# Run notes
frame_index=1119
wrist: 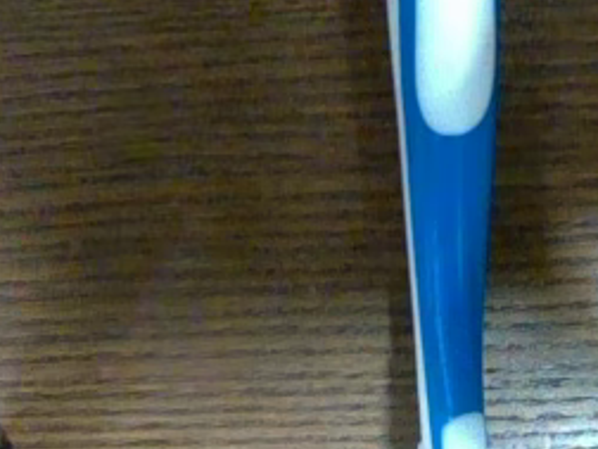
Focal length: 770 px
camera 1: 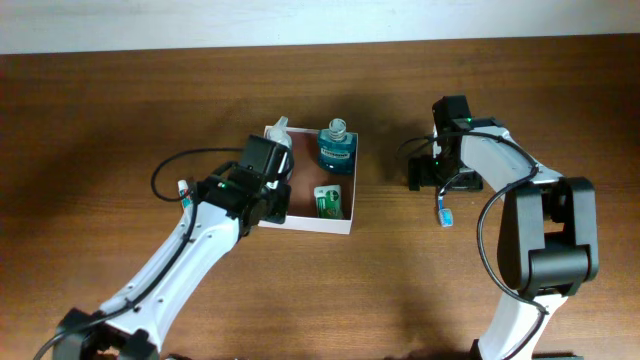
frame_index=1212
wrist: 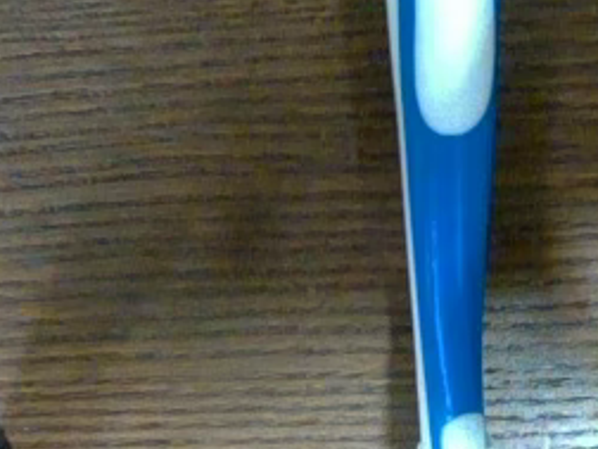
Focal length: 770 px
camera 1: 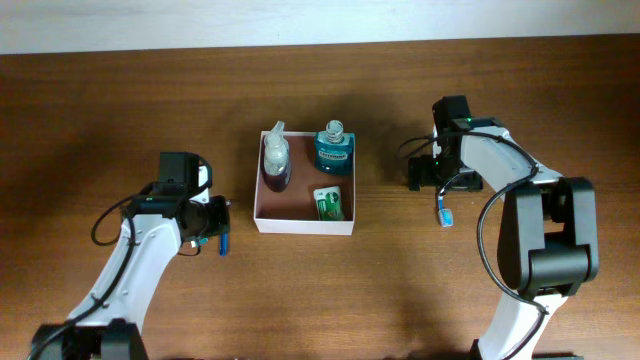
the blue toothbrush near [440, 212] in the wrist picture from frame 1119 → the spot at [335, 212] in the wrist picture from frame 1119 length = 1.5 centimeters
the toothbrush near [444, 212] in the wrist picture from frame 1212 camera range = 7.4 centimeters
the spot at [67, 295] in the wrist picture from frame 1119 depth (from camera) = 9.2 centimeters
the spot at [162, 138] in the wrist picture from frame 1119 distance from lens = 8.4 centimeters
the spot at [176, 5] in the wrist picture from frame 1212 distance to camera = 7.9 centimeters
